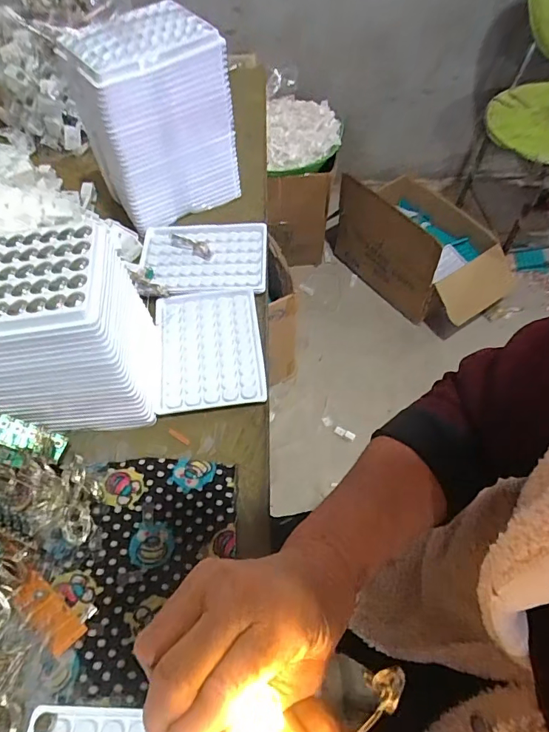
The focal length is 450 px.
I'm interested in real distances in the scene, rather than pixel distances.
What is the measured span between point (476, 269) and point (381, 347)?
335mm

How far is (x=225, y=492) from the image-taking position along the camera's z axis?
1.100ft

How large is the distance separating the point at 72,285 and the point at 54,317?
2.6cm

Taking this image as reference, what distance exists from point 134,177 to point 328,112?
1.013 m

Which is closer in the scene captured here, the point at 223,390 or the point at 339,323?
the point at 223,390

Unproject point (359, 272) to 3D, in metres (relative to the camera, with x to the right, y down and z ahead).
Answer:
(0.268, -0.291, 1.429)

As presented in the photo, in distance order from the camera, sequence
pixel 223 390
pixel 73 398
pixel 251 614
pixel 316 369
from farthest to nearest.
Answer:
pixel 316 369
pixel 223 390
pixel 73 398
pixel 251 614

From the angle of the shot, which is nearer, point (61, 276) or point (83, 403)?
point (61, 276)

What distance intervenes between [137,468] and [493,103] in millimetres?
1318

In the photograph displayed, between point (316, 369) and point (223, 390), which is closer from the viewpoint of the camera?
point (223, 390)

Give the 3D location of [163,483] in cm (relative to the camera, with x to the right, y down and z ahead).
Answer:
(-8.5, 9.1, 34.2)

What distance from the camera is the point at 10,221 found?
432mm

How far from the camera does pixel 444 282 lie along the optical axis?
1227 mm

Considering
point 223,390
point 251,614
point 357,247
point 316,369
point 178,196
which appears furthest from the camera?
point 357,247

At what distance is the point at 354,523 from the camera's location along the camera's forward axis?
0.277 metres

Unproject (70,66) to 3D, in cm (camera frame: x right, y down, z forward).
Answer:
(-18.1, -26.6, 42.7)

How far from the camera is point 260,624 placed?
7.62 inches

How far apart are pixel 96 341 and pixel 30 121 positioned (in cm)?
45.4

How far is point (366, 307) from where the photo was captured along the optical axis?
4.522ft

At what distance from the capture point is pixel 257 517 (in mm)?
333

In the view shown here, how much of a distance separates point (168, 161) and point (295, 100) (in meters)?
1.081

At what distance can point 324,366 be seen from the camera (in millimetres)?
1239

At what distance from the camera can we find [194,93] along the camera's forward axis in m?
0.445
